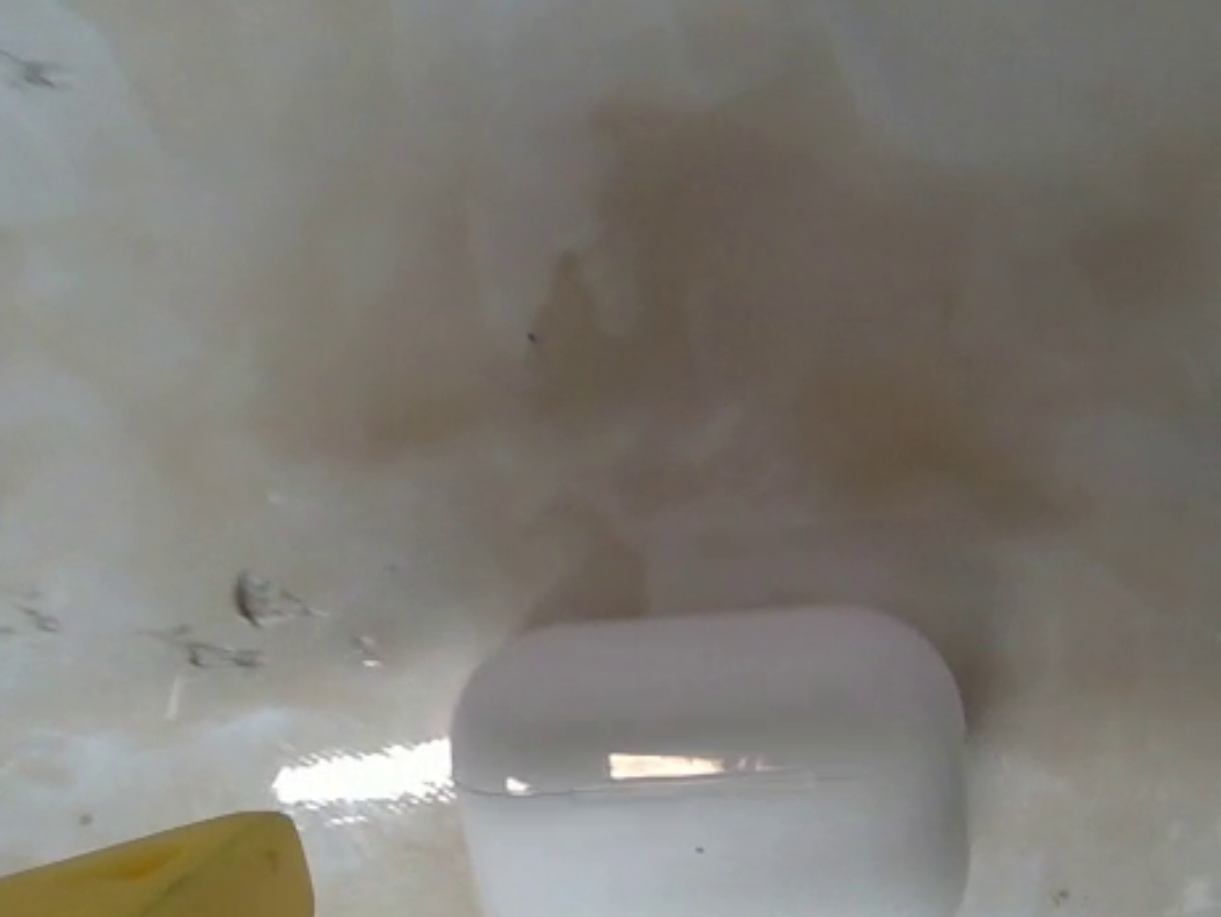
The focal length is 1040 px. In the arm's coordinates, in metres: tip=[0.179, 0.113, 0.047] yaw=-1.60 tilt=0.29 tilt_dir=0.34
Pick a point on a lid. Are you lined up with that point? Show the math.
Lid: pixel (833, 691)
Spot straight below the gripper: (790, 773)
Offset right in the image: about 0.005 m
Offset up in the image: about 0.008 m
Image right, in the arm's axes = (cos(yaw), sin(yaw)) = (cos(-1.60), sin(-1.60)) = (-0.029, -1.000)
Image up, in the arm's axes = (-sin(yaw), cos(yaw)) = (1.000, -0.029)
Move = offset right * image right + offset up * image up = 0.005 * (-0.029, -1.000) + 0.008 * (1.000, -0.029) = (0.008, -0.005) m
New position = tip + move = (0.179, 0.113) + (0.008, -0.005) = (0.187, 0.108) m
Distance to move = sqrt(0.008^2 + (-0.005)^2) = 0.009 m
Lined up (within 0.02 m)? 0.009 < 0.02, so yes
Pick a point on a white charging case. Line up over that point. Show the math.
White charging case: pixel (717, 796)
Spot straight below the gripper: (790, 773)
Offset right in the image: about -0.008 m
Offset up in the image: about -0.002 m
Image right, in the arm's axes = (cos(yaw), sin(yaw)) = (cos(-1.60), sin(-1.60)) = (-0.029, -1.000)
Image up, in the arm's axes = (-sin(yaw), cos(yaw)) = (1.000, -0.029)
Move = offset right * image right + offset up * image up = -0.008 * (-0.029, -1.000) + (-0.002) * (1.000, -0.029) = (-0.002, 0.008) m
New position = tip + move = (0.179, 0.113) + (-0.002, 0.008) = (0.177, 0.121) m
Distance to move = sqrt((-0.002)^2 + 0.008^2) = 0.008 m
Lined up to begin with (within 0.02 m)? 0.008 < 0.02, so yes
